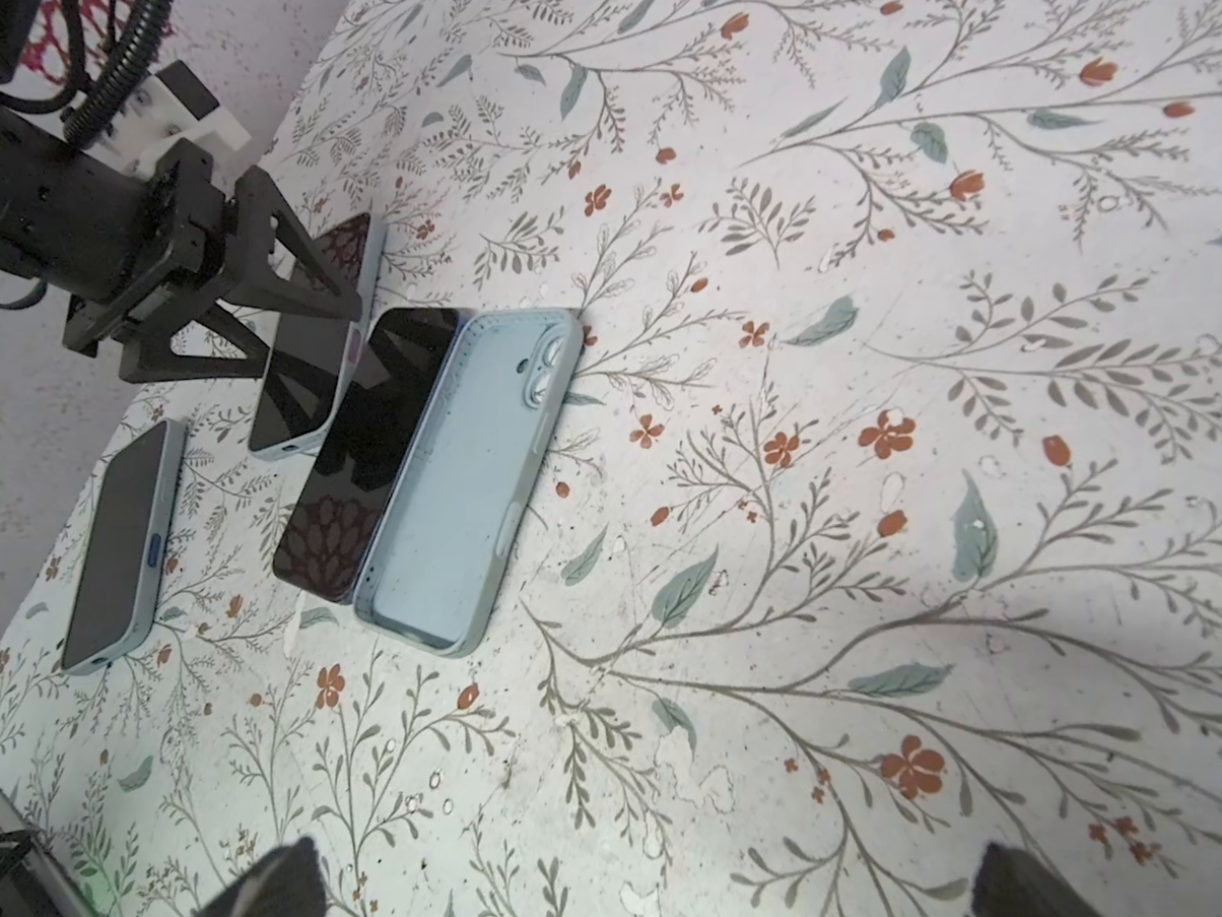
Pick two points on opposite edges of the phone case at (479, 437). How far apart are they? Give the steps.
True span ≈ 15.4 cm
Edges: (409, 640), (524, 310)
Span in pixels = √((524 − 409)² + (640 − 310)²) = 349 px
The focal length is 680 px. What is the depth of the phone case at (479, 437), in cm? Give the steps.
Depth = focal length × true span / span in pixels = 680 × 15.4 / 349 = 30.0 cm
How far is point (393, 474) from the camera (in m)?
0.324
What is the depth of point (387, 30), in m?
0.546
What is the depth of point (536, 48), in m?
0.423
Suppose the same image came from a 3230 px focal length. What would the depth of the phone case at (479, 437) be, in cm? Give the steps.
Depth = focal length × true span / span in pixels = 3230 × 15.4 / 349 = 142.5 cm
